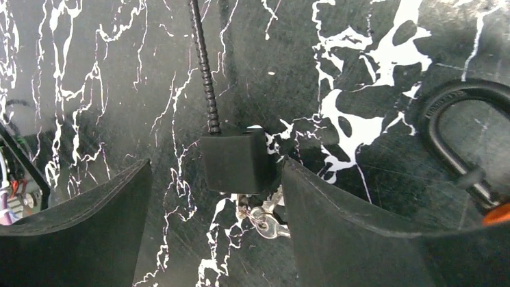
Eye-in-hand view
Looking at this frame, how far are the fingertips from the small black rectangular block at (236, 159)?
16 mm

